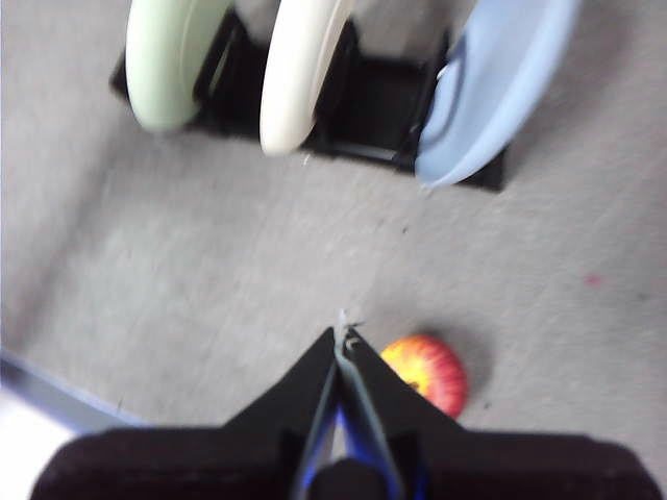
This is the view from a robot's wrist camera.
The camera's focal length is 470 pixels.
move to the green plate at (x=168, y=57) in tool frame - left 14 cm, up 8 cm and forward 31 cm
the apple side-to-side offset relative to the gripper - right 6 cm
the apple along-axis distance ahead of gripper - 17 cm
